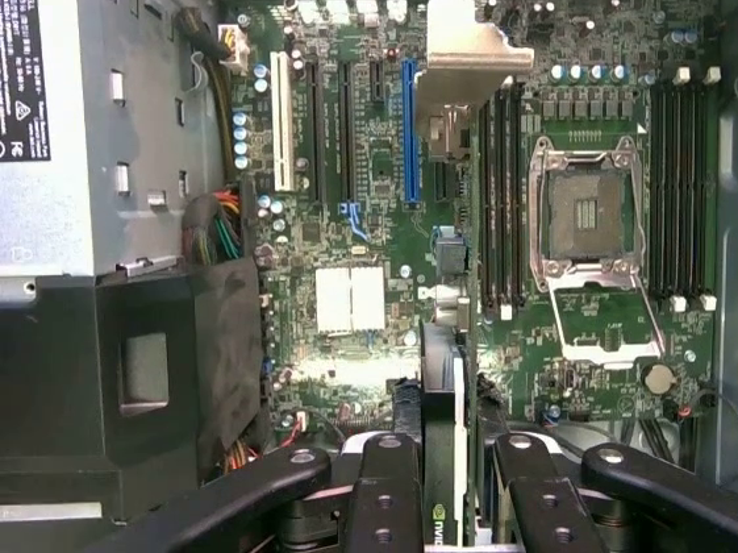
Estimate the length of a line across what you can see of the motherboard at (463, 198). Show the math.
Physical span ≈ 30.6 cm
Opposite edges: (254, 208), (714, 187)
Apparent span = √((714 - 254)² + (208 - 187)²) = 460 px
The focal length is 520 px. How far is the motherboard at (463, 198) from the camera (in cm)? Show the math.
Distance = focal length × physical span / apparent span = 520 × 30.6 / 460 = 34.6 cm
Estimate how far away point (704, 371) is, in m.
0.357
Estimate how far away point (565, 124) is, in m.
0.341
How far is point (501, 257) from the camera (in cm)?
34.4
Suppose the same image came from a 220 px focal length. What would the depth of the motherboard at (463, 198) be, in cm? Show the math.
Distance = focal length × physical span / apparent span = 220 × 30.6 / 460 = 14.6 cm
